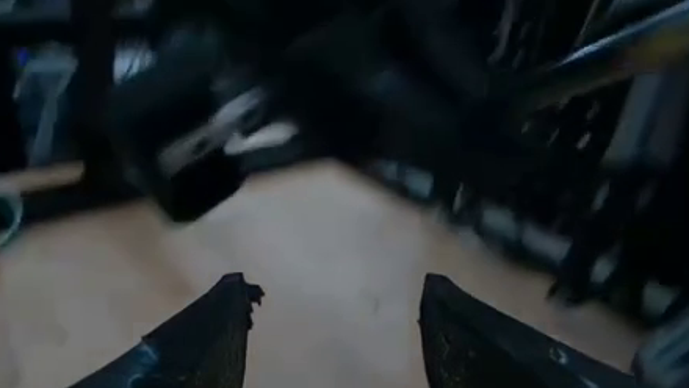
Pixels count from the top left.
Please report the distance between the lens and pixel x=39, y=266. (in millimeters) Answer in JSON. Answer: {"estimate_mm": 534}
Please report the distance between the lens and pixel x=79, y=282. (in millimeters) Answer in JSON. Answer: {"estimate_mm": 514}
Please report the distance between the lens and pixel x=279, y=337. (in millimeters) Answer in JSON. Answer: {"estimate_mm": 470}
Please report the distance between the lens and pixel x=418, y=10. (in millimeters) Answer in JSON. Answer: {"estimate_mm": 195}
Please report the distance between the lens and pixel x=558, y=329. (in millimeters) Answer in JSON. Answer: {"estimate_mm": 521}
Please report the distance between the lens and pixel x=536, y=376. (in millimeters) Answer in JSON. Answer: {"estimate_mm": 67}
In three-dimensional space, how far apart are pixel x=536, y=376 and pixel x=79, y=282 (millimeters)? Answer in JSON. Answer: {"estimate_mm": 548}
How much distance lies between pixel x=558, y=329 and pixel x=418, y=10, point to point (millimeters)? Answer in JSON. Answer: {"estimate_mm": 424}
